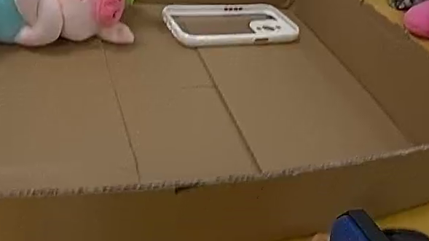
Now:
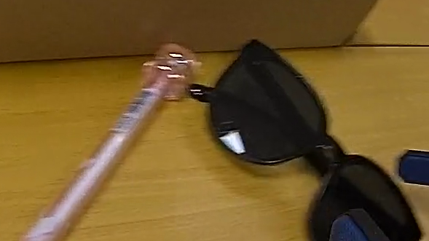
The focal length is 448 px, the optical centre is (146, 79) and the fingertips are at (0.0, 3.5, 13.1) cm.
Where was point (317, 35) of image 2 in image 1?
[428, 194]
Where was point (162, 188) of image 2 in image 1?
out of view
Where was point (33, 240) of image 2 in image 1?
out of view
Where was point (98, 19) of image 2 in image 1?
[253, 226]
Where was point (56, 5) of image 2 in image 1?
[220, 222]
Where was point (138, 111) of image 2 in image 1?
out of view
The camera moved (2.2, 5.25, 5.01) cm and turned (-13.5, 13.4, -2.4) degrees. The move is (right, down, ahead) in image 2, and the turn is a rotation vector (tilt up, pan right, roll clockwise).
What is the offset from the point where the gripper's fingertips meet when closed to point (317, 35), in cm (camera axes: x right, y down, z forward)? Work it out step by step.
In image 1: (428, 194)
Lens distortion: too large to triangulate
Depth ~ 29.2 cm
Right of the camera ~ 11.8 cm
Down from the camera ~ -3.1 cm
Offset = (right, down, depth) - fingertips = (11.8, -3.1, 29.2) - (0.0, 3.5, 13.1) = (11.8, -6.6, 16.1) cm
Would the fingertips close on that exact spot? no
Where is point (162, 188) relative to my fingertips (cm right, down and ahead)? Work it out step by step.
In image 1: out of view, so can't triangulate
Depth ~ 19.3 cm
Right of the camera = (x - centre x) * depth / focal length = (162 - 146) * 19.3 / 448 = 0.7 cm
Down from the camera = (y - centre y) * depth / focal length = (188 - 79) * 19.3 / 448 = 4.7 cm
Offset = (right, down, depth) - fingertips = (0.7, 4.7, 19.3) - (0.0, 3.5, 13.1) = (0.7, 1.2, 6.2) cm
Would the fingertips close on that exact spot? no
